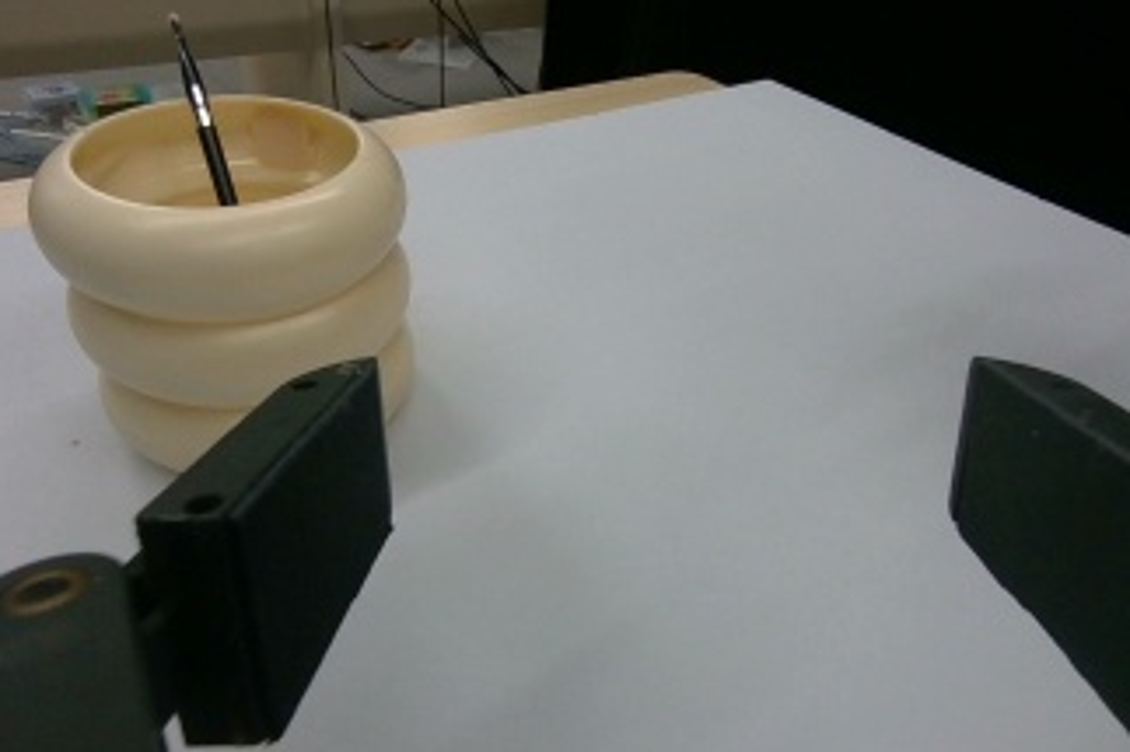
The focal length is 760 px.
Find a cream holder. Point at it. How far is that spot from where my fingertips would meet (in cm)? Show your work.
Where the fingertips would meet: at (676, 397), depth ≈ 11.4 cm
Cream holder: at (229, 299), depth ≈ 20.2 cm
Forward = object depth − fingertip depth = 20.2 − 11.4 = 8.8 cm
Right of the fingertips ≈ -11.2 cm
Down from the fingertips ≈ -2.0 cm
Distance = √(forward² + right² + down²) = √(8.8² + (-11.2)² + (-2.0)²) = 14.4 cm
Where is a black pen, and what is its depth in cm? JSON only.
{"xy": [208, 131], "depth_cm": 23.9}
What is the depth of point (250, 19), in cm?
145.2
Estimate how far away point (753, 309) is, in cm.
37.6
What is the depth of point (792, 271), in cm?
41.0
